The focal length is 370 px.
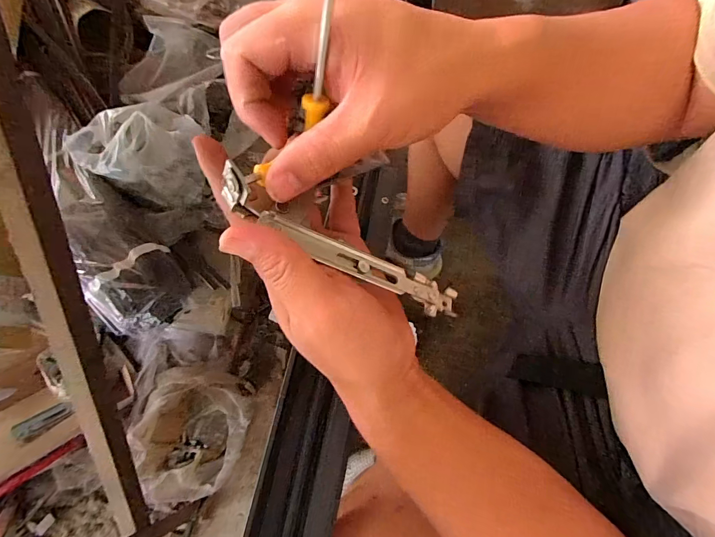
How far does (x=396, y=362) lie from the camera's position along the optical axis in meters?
0.21

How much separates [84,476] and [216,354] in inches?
12.25

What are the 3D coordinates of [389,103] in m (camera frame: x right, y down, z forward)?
(0.016, -0.084, 0.188)

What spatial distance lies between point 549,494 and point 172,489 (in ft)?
2.32

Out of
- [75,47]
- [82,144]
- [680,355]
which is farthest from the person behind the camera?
[75,47]

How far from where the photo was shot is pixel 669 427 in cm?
26.8

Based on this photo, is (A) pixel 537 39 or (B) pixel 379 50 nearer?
(B) pixel 379 50

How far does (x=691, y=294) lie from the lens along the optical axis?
0.864 ft

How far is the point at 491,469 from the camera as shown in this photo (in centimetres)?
24.1

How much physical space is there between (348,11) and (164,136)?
556 mm

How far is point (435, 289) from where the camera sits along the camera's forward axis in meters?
0.24

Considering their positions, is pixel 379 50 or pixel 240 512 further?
pixel 240 512

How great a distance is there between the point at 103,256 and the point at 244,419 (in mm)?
408

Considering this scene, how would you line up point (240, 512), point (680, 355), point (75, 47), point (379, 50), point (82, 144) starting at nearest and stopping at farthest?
point (379, 50) < point (680, 355) < point (82, 144) < point (240, 512) < point (75, 47)

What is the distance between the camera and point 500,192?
47.6 centimetres

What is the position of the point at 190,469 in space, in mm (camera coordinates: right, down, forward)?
(-313, 375, 694)

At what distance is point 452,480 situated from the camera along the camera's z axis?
23.3 cm

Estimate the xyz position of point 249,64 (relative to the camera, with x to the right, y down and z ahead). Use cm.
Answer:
(-5.4, -10.1, 18.4)

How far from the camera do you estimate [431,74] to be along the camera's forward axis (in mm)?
189

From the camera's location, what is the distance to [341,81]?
192 mm

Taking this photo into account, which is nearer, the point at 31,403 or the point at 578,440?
the point at 578,440

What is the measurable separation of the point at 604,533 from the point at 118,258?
646 millimetres

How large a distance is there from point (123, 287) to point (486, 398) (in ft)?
1.69
